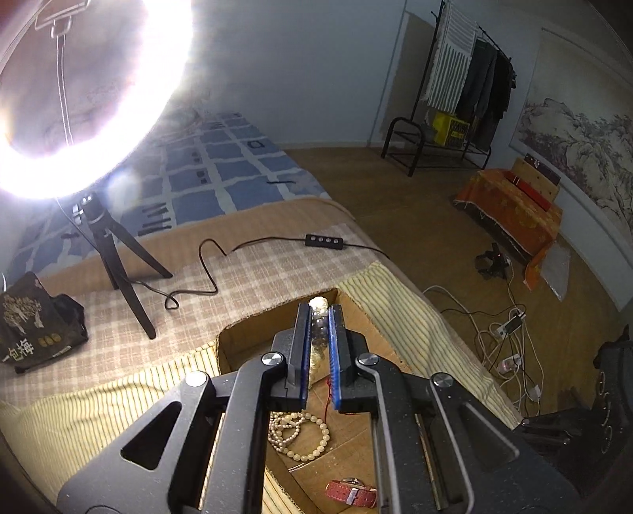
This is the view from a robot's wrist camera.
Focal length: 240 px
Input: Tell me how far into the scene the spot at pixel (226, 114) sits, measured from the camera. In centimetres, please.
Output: 115.4 cm
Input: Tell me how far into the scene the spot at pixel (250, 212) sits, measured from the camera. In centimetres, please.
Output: 49.4 cm
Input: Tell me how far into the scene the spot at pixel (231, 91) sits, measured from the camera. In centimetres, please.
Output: 117.8 cm
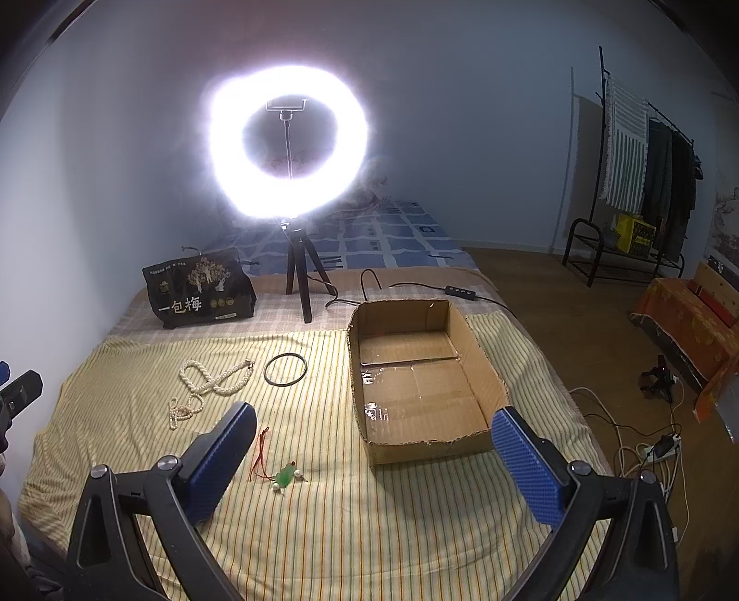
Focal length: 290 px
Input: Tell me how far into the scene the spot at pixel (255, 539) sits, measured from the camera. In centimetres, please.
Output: 21.2 cm
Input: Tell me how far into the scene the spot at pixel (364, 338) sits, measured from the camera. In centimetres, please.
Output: 47.9 cm
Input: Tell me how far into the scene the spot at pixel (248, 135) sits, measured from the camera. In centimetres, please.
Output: 38.4 cm
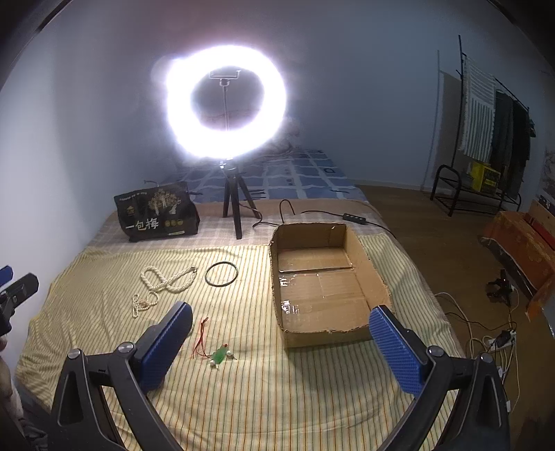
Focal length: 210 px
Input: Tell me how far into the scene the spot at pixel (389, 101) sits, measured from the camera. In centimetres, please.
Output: 137.1 cm
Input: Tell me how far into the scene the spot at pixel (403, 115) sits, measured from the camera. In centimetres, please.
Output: 142.9 cm
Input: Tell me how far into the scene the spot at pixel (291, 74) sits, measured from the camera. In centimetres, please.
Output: 130.3 cm
